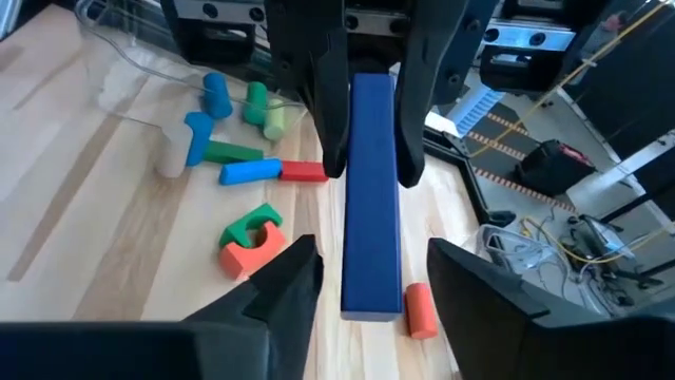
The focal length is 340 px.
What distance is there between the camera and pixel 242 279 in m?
0.351

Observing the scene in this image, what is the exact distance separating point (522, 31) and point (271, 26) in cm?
10.5

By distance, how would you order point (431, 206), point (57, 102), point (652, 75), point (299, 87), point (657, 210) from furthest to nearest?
point (652, 75) → point (657, 210) → point (431, 206) → point (57, 102) → point (299, 87)

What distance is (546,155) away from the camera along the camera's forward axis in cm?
266.8

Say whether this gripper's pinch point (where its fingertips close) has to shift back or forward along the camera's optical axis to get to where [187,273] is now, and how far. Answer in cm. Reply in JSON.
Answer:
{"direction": "forward", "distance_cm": 21.9}

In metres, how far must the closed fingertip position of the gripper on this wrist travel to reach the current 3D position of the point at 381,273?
0.026

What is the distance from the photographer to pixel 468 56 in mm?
140

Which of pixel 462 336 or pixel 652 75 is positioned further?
pixel 652 75

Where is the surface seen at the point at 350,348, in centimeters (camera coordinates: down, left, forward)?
(16.6, -0.8, 36.3)

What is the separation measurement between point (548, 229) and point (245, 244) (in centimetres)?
279.9

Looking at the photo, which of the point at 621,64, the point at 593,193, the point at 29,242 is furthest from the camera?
the point at 621,64

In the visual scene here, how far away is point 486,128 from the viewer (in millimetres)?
3140

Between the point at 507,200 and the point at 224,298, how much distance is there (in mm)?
2784

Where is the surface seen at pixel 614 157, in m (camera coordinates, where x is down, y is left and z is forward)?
(-0.383, -3.007, 3.748)

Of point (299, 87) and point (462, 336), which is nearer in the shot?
point (462, 336)

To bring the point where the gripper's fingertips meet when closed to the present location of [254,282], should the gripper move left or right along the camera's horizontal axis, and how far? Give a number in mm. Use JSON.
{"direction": "left", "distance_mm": 29}

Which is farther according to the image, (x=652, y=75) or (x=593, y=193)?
(x=652, y=75)

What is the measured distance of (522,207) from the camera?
259.1 cm

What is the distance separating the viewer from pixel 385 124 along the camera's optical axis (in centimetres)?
10.3

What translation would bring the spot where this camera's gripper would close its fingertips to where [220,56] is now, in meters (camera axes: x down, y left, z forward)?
(-0.086, 0.071, 0.059)

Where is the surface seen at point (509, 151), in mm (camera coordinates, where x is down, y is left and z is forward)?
(-371, -1516, 3091)

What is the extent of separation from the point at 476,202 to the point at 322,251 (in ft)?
1.205

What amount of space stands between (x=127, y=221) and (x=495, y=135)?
3.292 meters

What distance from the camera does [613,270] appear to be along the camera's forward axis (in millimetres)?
2528

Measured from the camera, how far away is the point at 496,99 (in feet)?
6.530

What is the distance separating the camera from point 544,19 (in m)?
0.147

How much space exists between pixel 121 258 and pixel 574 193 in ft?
11.972
